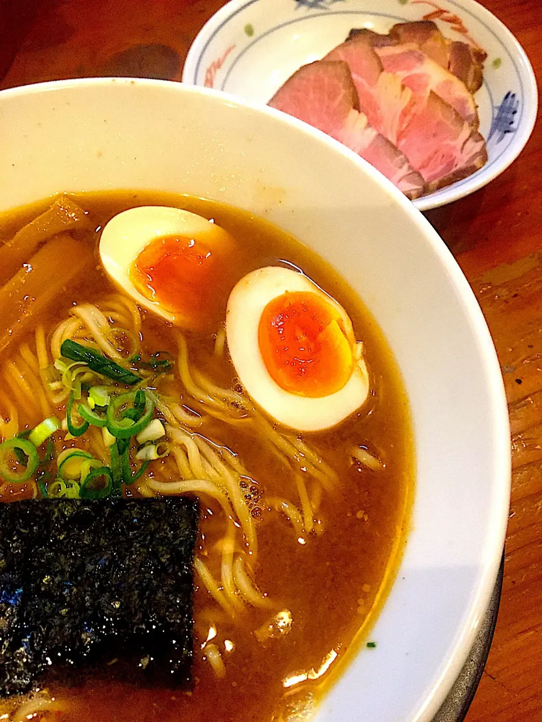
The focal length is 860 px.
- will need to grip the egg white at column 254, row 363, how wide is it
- Approximately 3.8 centimeters.
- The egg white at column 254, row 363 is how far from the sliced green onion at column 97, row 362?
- Straight line: 4.7 centimeters.
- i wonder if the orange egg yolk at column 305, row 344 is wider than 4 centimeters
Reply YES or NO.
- NO
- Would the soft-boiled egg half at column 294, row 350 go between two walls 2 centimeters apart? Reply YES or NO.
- NO
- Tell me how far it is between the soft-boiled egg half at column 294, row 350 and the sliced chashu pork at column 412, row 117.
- About 13.3 centimeters apart.
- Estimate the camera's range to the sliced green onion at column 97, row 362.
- The camera is 25.1 centimeters from the sliced green onion at column 97, row 362.
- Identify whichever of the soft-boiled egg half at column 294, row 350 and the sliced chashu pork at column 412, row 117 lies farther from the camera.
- The sliced chashu pork is the farther one.
